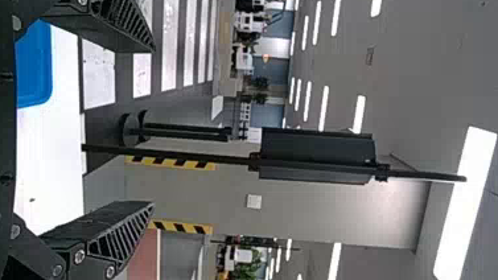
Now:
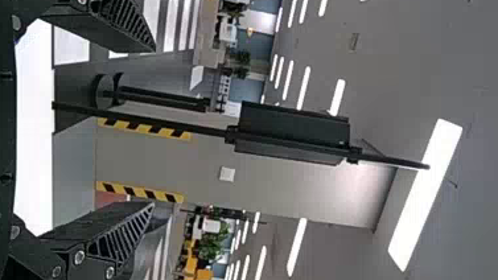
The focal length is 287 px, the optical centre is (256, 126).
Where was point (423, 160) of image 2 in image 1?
[458, 172]
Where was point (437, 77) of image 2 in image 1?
[461, 84]
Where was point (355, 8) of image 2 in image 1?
[368, 24]
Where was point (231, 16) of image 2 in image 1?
[246, 45]
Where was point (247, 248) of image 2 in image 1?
[282, 277]
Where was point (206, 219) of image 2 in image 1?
[238, 249]
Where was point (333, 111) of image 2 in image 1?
[356, 129]
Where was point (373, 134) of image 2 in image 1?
[400, 148]
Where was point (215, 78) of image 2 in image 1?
[236, 106]
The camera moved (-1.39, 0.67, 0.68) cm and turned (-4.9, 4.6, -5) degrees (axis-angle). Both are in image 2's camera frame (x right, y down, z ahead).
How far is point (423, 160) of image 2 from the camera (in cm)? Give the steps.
In image 1: (458, 172)
Lens distortion: small
Corrected for the turn = (458, 172) rotated by (4.9, -4.6, 5) degrees = (420, 161)
Shift in x = 420 - 423 = -3 px, too small to triangulate
Depth ≈ 222.6 cm
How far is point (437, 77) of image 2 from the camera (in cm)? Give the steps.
In image 1: (461, 84)
Lens distortion: small
Corrected for the turn = (461, 84) rotated by (4.9, -4.6, 5) degrees = (434, 78)
Shift in x = 434 - 437 = -3 px, too small to triangulate
Depth ≈ 225.7 cm
